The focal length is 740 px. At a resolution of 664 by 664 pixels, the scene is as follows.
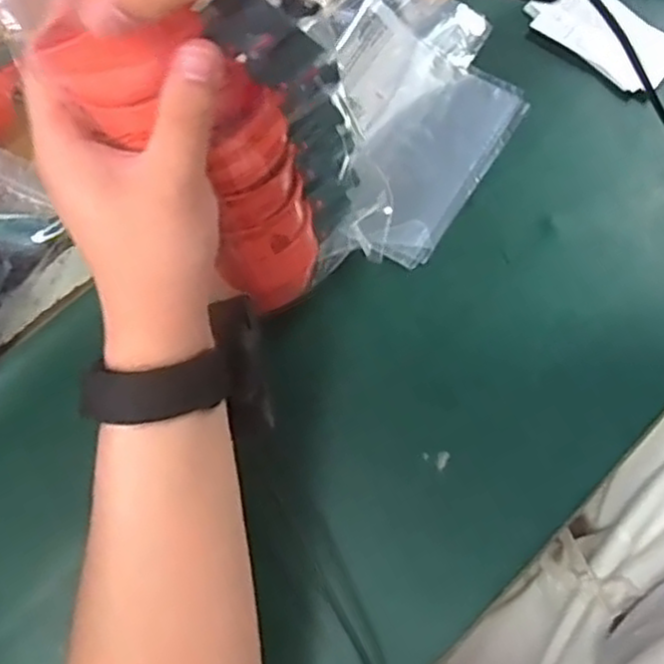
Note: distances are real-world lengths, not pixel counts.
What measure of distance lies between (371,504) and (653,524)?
24.2 centimetres

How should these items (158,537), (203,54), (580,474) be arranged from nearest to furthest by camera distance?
(203,54), (158,537), (580,474)

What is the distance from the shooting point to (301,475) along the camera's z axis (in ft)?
1.43

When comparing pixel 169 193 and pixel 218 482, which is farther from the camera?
pixel 218 482

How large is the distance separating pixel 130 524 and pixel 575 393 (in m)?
0.25

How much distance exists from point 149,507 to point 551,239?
0.950 feet

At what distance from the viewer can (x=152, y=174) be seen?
0.29 meters

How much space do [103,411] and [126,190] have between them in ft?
0.32

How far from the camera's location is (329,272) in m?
0.46

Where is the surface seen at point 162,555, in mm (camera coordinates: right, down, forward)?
(-69, 89, 336)

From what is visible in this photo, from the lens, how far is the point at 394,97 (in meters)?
0.50

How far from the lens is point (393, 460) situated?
0.44 metres

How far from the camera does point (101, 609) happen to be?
335mm

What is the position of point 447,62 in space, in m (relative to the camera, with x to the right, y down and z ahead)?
(0.085, -0.197, 0.503)

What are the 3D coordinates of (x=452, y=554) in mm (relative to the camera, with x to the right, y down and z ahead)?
(68, 117, 427)

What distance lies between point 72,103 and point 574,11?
37.8cm

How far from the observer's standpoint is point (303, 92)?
34.7cm

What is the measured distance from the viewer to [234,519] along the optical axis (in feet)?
1.22

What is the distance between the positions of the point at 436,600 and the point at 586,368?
155 millimetres

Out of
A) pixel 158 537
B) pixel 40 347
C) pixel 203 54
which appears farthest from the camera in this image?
pixel 40 347

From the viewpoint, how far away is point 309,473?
0.44m

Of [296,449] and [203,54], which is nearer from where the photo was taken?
[203,54]

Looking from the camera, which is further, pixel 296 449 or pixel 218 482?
pixel 296 449
